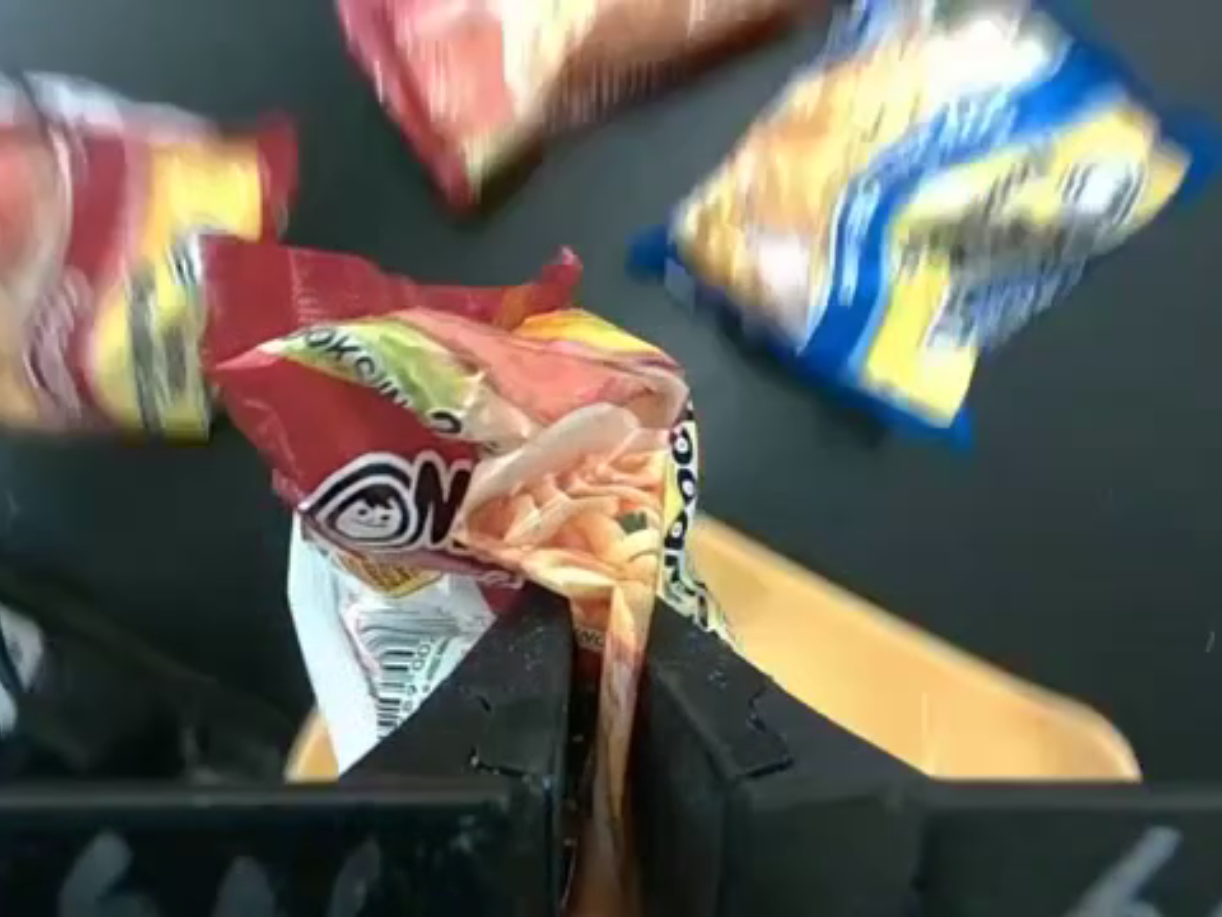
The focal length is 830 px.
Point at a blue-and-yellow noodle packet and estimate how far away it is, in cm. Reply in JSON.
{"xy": [963, 154], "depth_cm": 24.6}
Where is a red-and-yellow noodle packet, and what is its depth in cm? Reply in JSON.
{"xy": [47, 182], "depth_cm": 21.7}
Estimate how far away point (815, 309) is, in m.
0.26
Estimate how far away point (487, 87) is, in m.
0.25
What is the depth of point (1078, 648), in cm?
29.2
